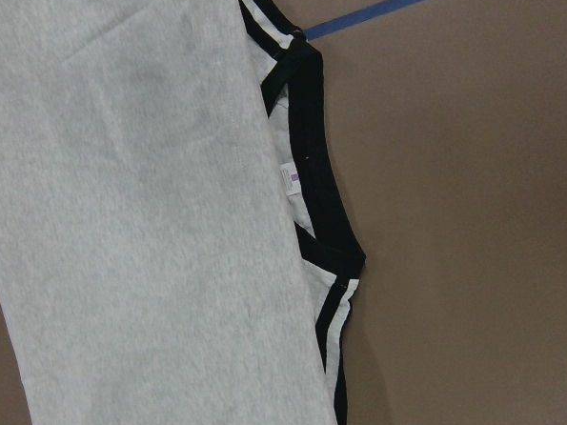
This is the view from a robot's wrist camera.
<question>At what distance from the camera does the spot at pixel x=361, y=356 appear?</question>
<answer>0.336 metres.</answer>
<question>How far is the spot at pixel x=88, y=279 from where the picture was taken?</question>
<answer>0.395 metres.</answer>
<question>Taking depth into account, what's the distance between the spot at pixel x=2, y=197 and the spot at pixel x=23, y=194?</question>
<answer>0.023 metres.</answer>
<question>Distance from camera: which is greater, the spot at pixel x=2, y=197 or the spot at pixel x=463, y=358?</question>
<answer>The spot at pixel x=2, y=197.</answer>
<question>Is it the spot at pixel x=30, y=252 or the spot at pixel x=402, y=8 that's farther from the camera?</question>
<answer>The spot at pixel x=30, y=252.</answer>
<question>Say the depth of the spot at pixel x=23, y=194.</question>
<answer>0.410 metres.</answer>
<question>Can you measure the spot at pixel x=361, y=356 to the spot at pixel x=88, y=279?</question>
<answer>0.246 metres.</answer>
